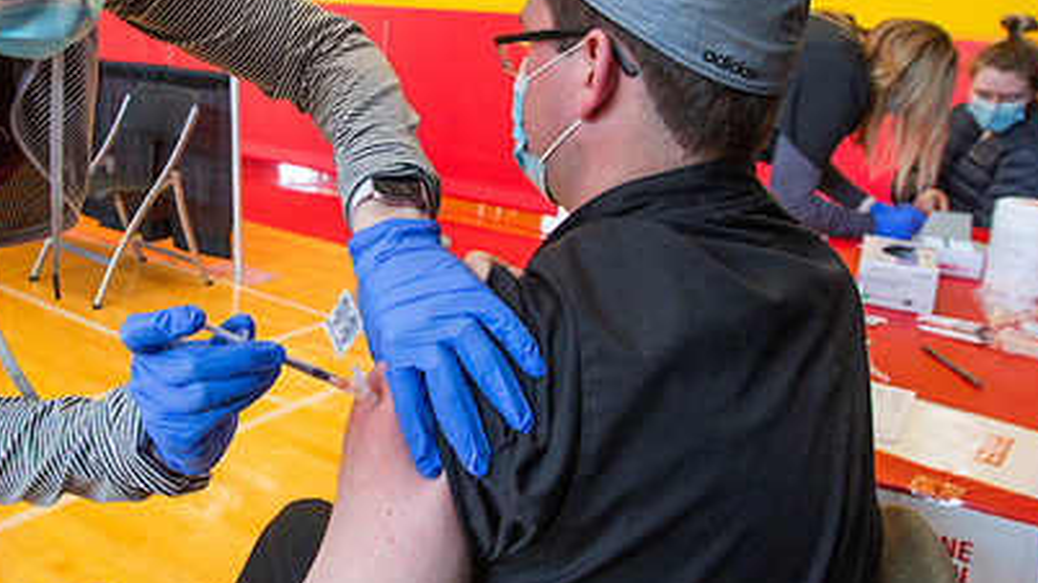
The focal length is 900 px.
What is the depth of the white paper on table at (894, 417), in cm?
134.7
